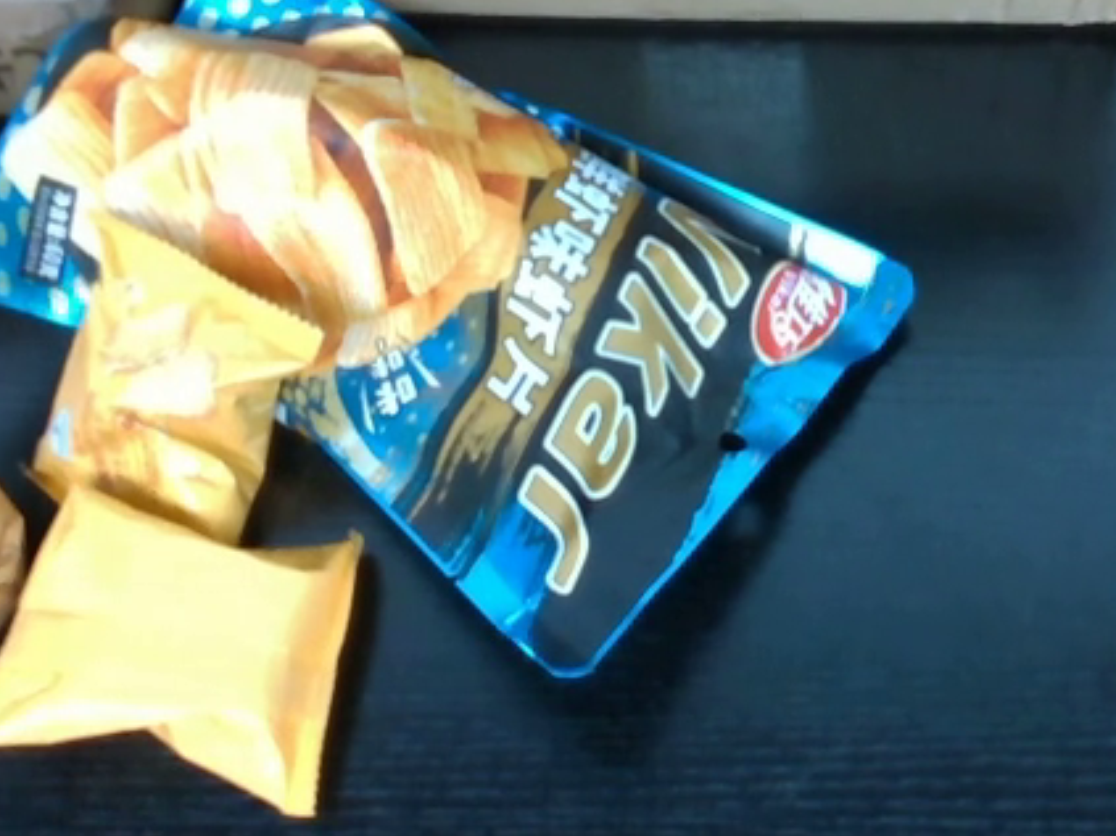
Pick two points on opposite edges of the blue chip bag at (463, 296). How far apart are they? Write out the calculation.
Actual size ≈ 22.8 cm
Endpoints: (67, 37), (749, 484)
Size in the image = sqrt((749 - 67)^2 + (484 - 37)^2) = 815 px
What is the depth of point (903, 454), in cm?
42.4
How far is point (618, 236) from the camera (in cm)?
41.2
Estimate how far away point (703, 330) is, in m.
0.412
